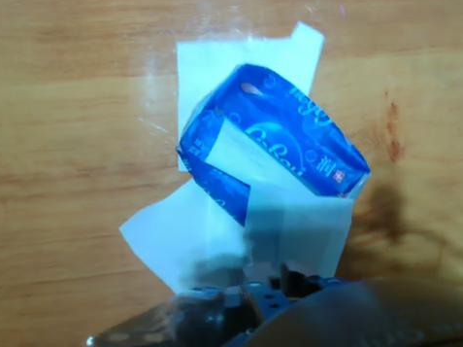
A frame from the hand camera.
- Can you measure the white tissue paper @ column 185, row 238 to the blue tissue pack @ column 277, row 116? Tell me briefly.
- Best guess: 14.1 cm.
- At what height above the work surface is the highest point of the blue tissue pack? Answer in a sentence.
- Its top is 4.6 cm up.
